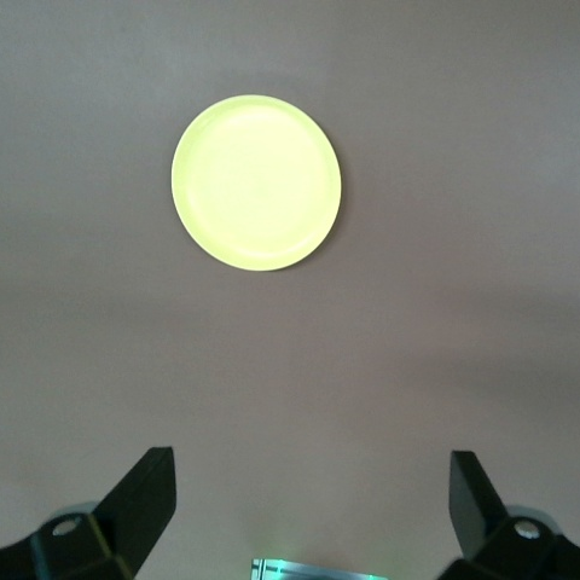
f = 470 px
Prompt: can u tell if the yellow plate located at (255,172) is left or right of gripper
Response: left

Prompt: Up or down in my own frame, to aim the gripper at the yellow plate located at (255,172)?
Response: up

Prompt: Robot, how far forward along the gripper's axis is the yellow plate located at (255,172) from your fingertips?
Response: 14.3 inches

